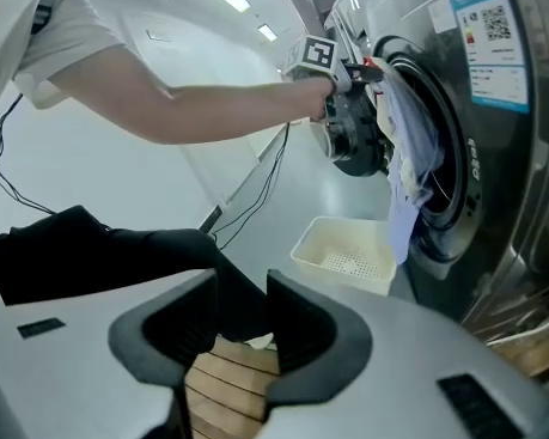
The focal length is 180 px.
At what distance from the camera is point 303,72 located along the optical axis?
0.842 ft

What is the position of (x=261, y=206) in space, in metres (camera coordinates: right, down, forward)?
(-0.104, -0.104, 1.451)

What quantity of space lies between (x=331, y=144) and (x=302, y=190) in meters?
0.77

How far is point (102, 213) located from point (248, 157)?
1754 mm

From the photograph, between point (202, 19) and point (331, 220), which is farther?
point (202, 19)

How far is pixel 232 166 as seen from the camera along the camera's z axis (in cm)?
183.4

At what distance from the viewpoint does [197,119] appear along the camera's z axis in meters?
0.23

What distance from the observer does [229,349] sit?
0.71 m

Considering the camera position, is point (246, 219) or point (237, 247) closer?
point (237, 247)

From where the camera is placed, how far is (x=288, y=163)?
2.01m

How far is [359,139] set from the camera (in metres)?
0.61

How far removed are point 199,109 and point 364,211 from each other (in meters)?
0.99

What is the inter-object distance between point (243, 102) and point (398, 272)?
0.76m

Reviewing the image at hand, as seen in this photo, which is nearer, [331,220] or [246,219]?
[331,220]

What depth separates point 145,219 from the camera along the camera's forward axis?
937 millimetres

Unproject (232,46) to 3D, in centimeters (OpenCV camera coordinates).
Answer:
(-62.1, -298.3, 218.1)

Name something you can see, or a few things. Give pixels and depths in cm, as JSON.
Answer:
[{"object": "basket", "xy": [345, 248], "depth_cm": 81.5}]

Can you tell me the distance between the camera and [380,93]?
0.30 metres
